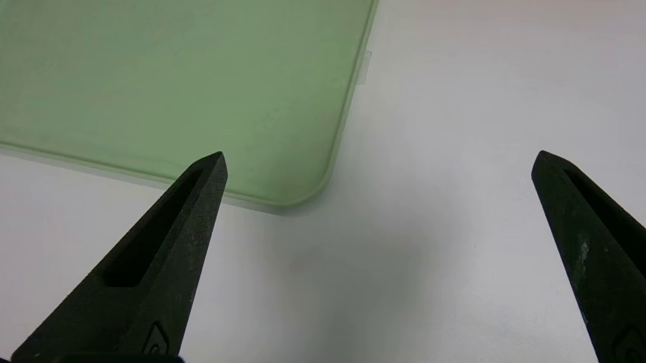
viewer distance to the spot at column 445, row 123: 0.28 metres
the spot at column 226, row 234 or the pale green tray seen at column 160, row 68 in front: the spot at column 226, row 234
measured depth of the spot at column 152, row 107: 0.34 metres
